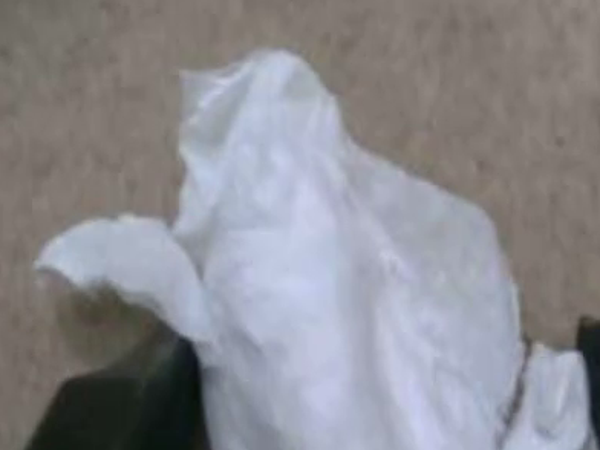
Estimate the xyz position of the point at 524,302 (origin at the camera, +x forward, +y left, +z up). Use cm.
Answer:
(15.1, -4.6, -1.2)

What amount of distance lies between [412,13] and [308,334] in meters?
0.083

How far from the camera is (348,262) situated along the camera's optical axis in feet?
0.427

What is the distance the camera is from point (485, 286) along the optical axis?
137 mm

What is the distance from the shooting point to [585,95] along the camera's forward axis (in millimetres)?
176

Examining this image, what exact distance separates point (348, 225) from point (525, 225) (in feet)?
0.154

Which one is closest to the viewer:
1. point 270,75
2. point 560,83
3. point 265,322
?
point 265,322

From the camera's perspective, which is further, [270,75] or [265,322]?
[270,75]

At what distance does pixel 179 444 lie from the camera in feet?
0.388

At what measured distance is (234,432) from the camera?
126 mm

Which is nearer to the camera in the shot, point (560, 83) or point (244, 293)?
point (244, 293)

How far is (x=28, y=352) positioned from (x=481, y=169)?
98 millimetres

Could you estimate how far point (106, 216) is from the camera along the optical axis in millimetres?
154

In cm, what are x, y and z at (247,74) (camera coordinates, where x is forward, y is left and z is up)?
(15.0, 1.0, 2.2)

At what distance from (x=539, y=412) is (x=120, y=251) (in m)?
0.078

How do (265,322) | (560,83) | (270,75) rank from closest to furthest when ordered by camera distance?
(265,322), (270,75), (560,83)

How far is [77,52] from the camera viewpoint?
0.172m

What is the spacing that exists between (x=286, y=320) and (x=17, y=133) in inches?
2.85

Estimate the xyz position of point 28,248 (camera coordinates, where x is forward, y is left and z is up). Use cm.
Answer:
(15.0, 5.4, -0.4)

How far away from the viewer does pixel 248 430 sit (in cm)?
12.5

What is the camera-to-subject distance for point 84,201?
0.156m
